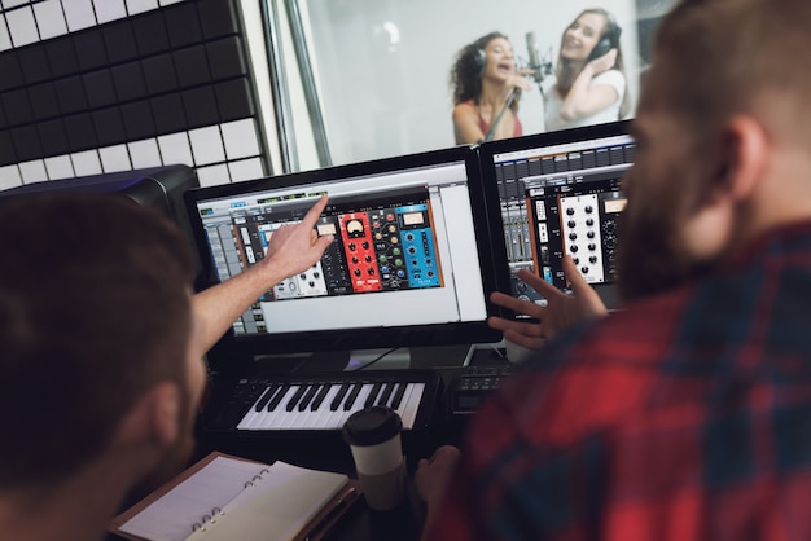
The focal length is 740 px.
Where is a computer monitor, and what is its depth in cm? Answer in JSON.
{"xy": [367, 260], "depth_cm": 139.4}
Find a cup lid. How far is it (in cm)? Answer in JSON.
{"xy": [372, 426], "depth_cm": 109.8}
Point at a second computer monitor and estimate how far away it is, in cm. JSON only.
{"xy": [561, 203], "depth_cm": 127.9}
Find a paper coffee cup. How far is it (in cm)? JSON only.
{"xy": [378, 456], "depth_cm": 109.9}
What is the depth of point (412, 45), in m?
1.646
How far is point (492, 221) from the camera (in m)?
1.317
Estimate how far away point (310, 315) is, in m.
1.473
